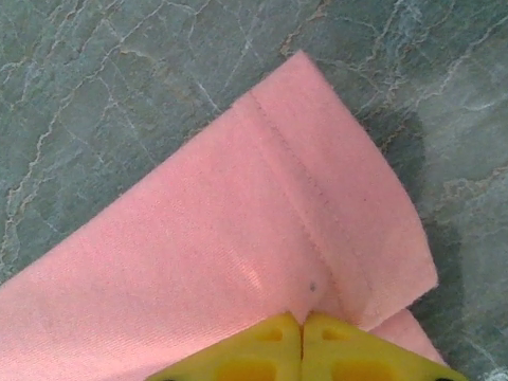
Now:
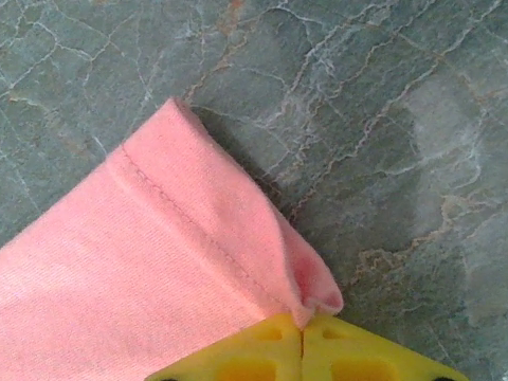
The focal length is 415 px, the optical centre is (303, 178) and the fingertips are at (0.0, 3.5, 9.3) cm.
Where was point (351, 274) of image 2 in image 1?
[437, 202]
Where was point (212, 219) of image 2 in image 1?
[315, 157]
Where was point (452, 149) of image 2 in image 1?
out of view
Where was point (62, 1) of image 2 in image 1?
out of view
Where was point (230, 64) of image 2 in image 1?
[324, 13]
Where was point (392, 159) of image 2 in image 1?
[474, 96]
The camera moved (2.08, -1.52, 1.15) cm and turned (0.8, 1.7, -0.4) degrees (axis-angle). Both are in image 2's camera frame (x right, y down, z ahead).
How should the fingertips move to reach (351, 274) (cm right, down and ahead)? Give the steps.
In image 1: (437, 202)
Lens distortion: small
Without the rotation = (437, 202) rotated by (-0.8, -1.7, 0.4) degrees = (423, 208)
Parallax in x = 423 - 351 = 72 px
Pixels from centre = 423 - 303 = 120 px
Depth = (focal length * move right - pixels from centre * move ahead) / parallax = (415 * 2.08 - 120 * 1.15) / 72 = (863.2 - 138) / 72 = 725.2 / 72 = 10.1 cm
Right of the camera = (x - centre x) * depth / focal length = (351 - 303) * 10.1 / 415 = 1.2 cm
Down from the camera = (y - centre y) * depth / focal length = (274 - 178) * 10.1 / 415 = 2.3 cm
Offset = (right, down, depth) - fingertips = (1.2, 2.3, 10.1) - (0.0, 3.5, 9.3) = (1.2, -1.2, 0.8) cm
Between the fingers? maybe
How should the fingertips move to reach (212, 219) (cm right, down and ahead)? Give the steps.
In image 1: (315, 157)
Lens distortion: small
Without the rotation = (315, 157) rotated by (-0.8, -1.7, 0.4) degrees = (303, 163)
Parallax in x = 303 - 212 = 91 px
Pixels from centre = 303 - 303 = 0 px
Depth = (focal length * move right - pixels from centre * move ahead) / parallax = (415 * 2.08 - 0 * 1.15) / 91 = (863.2 - 0) / 91 = 863.2 / 91 = 9.5 cm
Right of the camera = (x - centre x) * depth / focal length = (212 - 303) * 9.5 / 415 = -2.1 cm
Down from the camera = (y - centre y) * depth / focal length = (219 - 178) * 9.5 / 415 = 0.9 cm
Offset = (right, down, depth) - fingertips = (-2.1, 0.9, 9.5) - (0.0, 3.5, 9.3) = (-2.1, -2.6, 0.2) cm
Between the fingers? no
